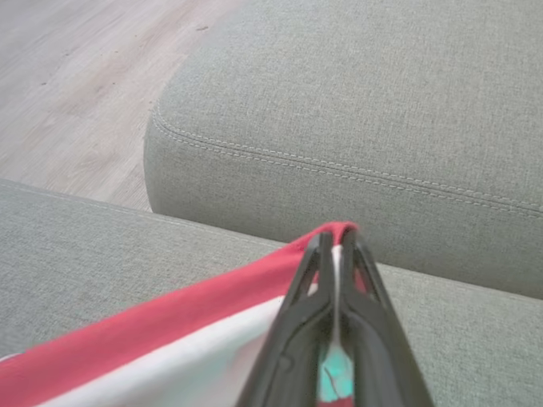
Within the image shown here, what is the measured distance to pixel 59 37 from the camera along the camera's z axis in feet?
4.210

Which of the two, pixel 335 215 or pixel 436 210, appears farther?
pixel 335 215

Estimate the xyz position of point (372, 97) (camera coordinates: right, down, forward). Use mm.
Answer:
(87, -91, 333)

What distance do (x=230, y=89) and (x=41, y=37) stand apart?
3.902 ft

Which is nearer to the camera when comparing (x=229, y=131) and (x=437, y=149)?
(x=437, y=149)

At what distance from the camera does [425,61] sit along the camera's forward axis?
344 mm

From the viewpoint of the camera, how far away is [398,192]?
309mm

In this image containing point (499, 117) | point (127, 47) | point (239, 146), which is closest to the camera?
point (499, 117)

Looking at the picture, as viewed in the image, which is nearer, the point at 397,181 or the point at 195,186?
the point at 397,181

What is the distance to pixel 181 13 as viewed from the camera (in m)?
1.292

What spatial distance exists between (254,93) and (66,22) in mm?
1248

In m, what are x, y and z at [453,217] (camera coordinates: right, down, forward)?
(0.145, 0.011, 0.296)

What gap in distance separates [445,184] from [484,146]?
4.3 centimetres

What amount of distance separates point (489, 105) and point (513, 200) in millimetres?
84

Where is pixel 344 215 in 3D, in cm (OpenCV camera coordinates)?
(6.2, 1.0, 33.1)

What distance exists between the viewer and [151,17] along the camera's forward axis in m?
1.298

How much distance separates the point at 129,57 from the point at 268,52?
88.8 cm

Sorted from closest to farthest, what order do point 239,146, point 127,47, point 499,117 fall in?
1. point 499,117
2. point 239,146
3. point 127,47

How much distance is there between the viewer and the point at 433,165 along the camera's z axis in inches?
11.71

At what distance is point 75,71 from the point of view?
1.144m

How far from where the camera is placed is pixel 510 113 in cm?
29.6

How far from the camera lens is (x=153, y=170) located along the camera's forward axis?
1.312ft

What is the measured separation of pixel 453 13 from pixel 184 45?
3.015ft
